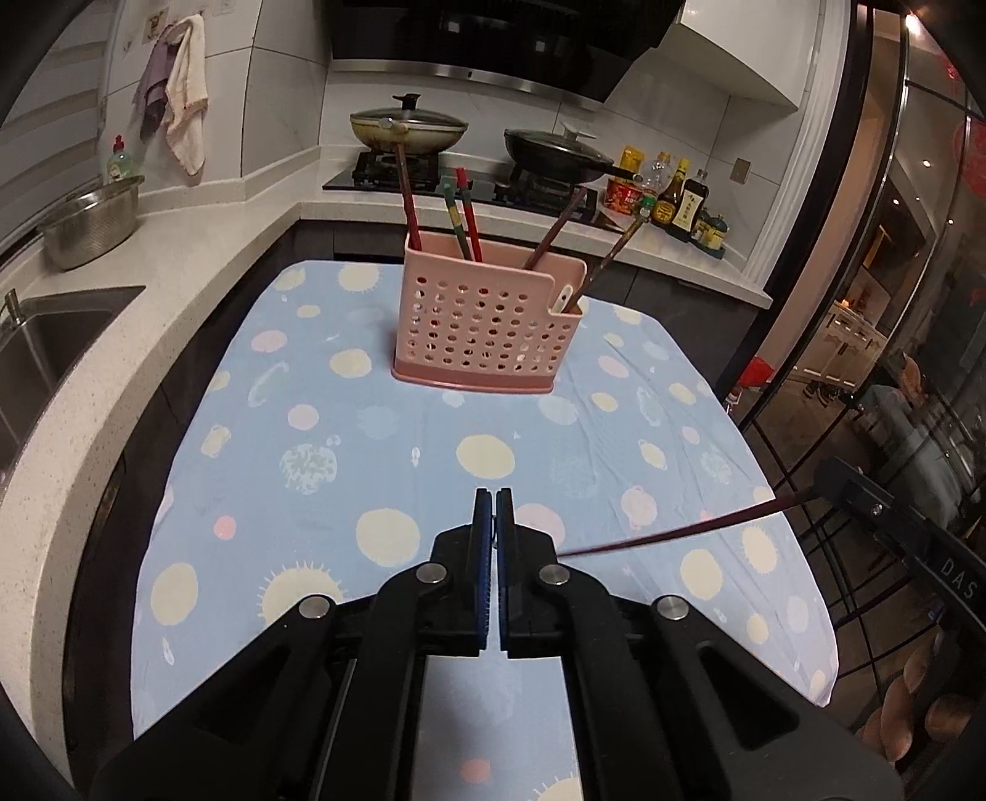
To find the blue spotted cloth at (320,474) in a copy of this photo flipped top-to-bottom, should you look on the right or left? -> Left.
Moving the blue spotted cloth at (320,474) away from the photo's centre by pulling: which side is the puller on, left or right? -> Left.
